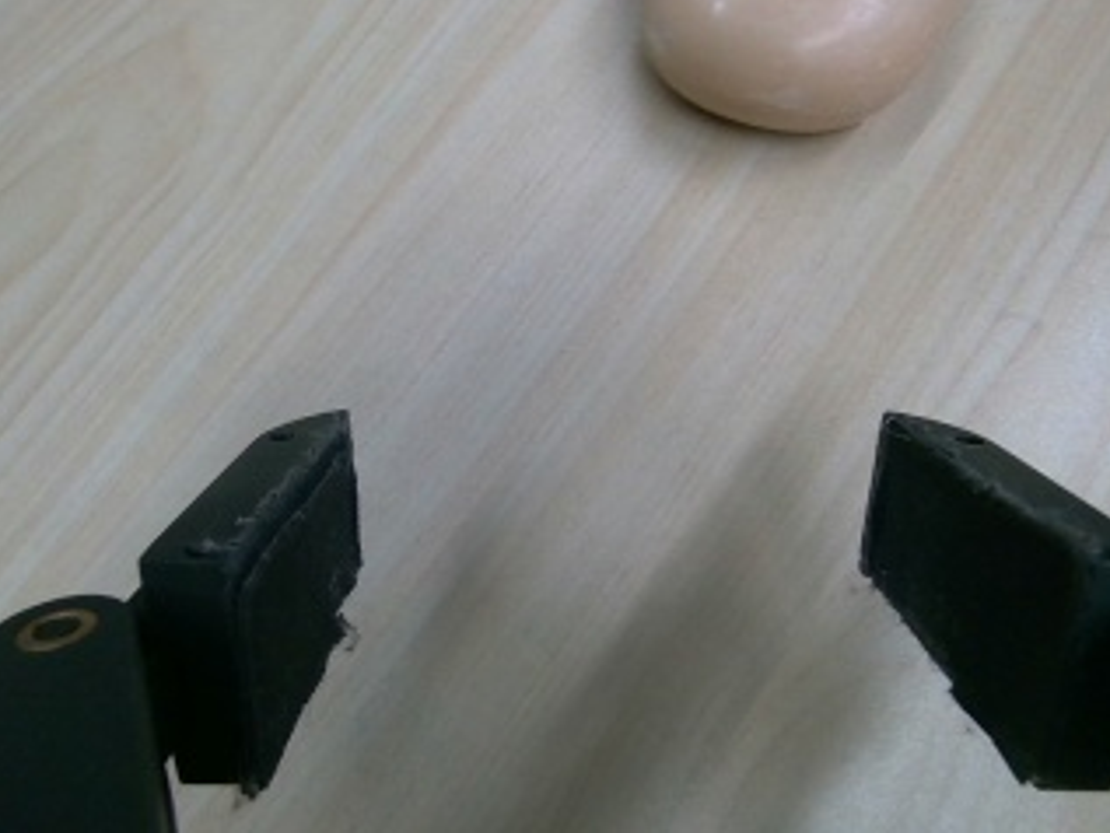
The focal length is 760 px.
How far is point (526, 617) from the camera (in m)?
0.124
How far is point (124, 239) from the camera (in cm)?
14.7
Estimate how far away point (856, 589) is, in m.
0.122
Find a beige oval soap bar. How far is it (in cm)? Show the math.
Location: (789, 61)
Edges: (653, 63), (919, 63)
Size in the image = 919 - 653 = 266 px
Actual size ≈ 4.5 cm
Depth = focal length * actual size / size in the image = 760 * 4.5 / 266 = 12.9 cm
